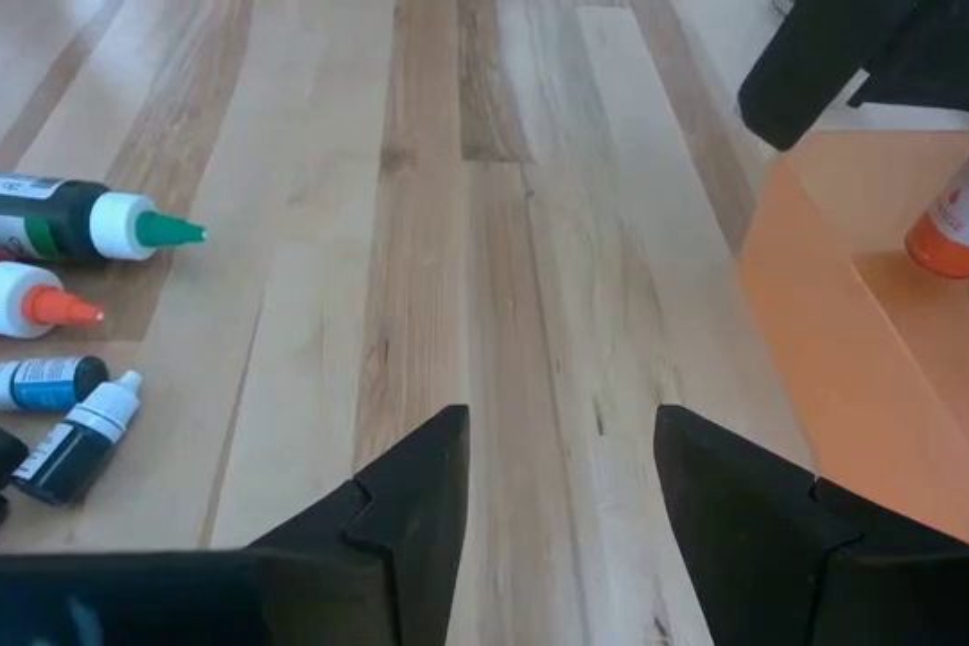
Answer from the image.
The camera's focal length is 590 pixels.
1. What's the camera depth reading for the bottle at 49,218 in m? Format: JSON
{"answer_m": 0.228}
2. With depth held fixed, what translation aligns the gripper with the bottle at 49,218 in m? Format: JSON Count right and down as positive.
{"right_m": -0.191, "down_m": -0.016}
